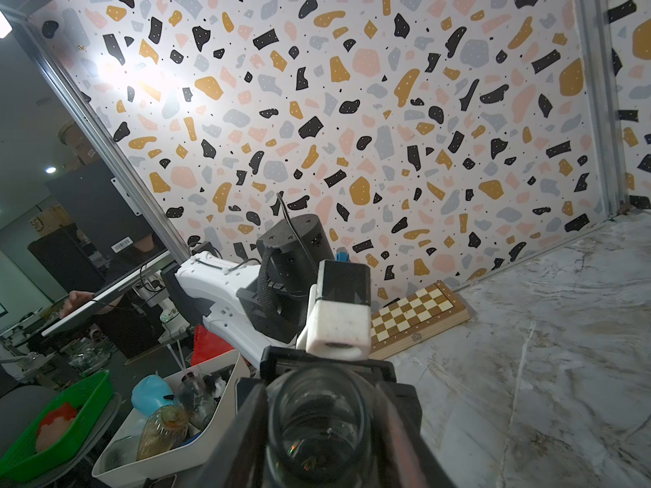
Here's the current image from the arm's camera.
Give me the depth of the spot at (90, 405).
Around 41.5 in.
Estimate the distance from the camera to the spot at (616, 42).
Around 21.2 in.
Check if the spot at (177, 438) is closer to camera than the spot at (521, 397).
No.
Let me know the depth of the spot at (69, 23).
Around 22.2 in.
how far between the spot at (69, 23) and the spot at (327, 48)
Around 21.5 in.
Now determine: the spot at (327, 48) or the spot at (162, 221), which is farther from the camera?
The spot at (162, 221).
